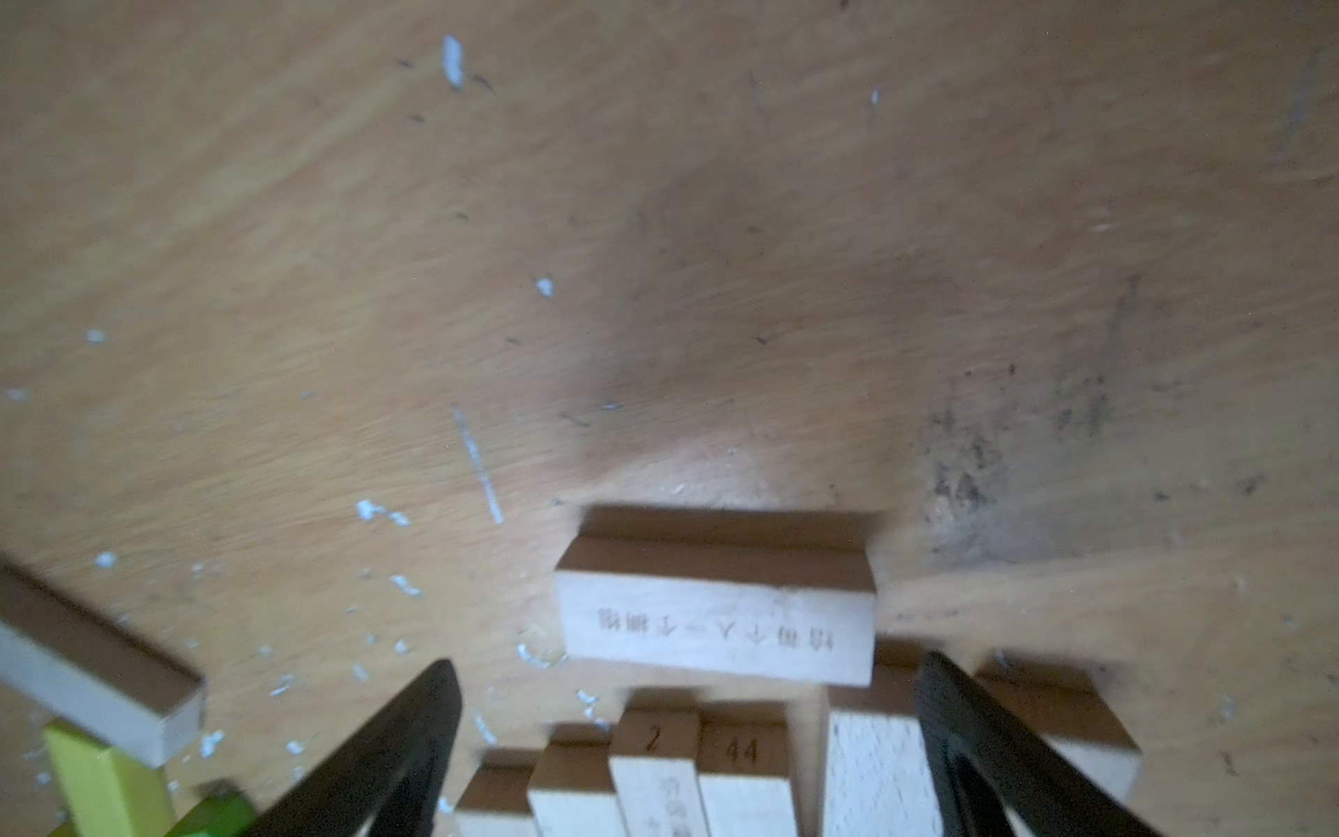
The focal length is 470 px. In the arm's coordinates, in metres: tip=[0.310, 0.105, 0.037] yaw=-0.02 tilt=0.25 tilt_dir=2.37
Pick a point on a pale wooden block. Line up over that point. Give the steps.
Pale wooden block: at (690, 605)
Where the gripper would land: (686, 630)
Error right in the image ≈ 0.001 m
Error up in the image ≈ 0.006 m
Image right, in the arm's axes = (cos(yaw), sin(yaw)) = (cos(-0.02), sin(-0.02)) = (1.000, -0.020)
Image up, in the arm's axes = (-sin(yaw), cos(yaw)) = (0.020, 1.000)
Move = error right * image right + error up * image up = 0.001 * (1.000, -0.020) + 0.006 * (0.020, 1.000) = (0.001, 0.006) m
Goal = tip + move = (0.310, 0.105) + (0.001, 0.006) = (0.311, 0.111) m
Distance to move = sqrt(0.001^2 + 0.006^2) = 0.006 m
Lined up already (within 0.02 m)? 0.006 < 0.02, so yes
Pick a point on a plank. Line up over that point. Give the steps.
Plank: at (746, 754)
Where the gripper would land: (686, 630)
Error right in the image ≈ 0.016 m
Error up in the image ≈ -0.040 m
Image right, in the arm's axes = (cos(yaw), sin(yaw)) = (cos(-0.02), sin(-0.02)) = (1.000, -0.020)
Image up, in the arm's axes = (-sin(yaw), cos(yaw)) = (0.020, 1.000)
Move = error right * image right + error up * image up = 0.016 * (1.000, -0.020) + (-0.040) * (0.020, 1.000) = (0.015, -0.040) m
Goal = tip + move = (0.310, 0.105) + (0.015, -0.040) = (0.325, 0.065) m
Distance to move = sqrt(0.015^2 + (-0.040)^2) = 0.043 m
Lined up already (within 0.02 m)? 0.043 >= 0.02, so no
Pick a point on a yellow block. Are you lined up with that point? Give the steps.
Yellow block: at (118, 797)
Where the gripper would land: (686, 630)
Error right in the image ≈ -0.230 m
Error up in the image ≈ -0.117 m
Image right, in the arm's axes = (cos(yaw), sin(yaw)) = (cos(-0.02), sin(-0.02)) = (1.000, -0.020)
Image up, in the arm's axes = (-sin(yaw), cos(yaw)) = (0.020, 1.000)
Move = error right * image right + error up * image up = -0.230 * (1.000, -0.020) + (-0.117) * (0.020, 1.000) = (-0.232, -0.112) m
Goal = tip + move = (0.310, 0.105) + (-0.232, -0.112) = (0.078, -0.007) m
Distance to move = sqrt((-0.232)^2 + (-0.112)^2) = 0.258 m
Lined up (within 0.02 m)? 0.258 >= 0.02, so no
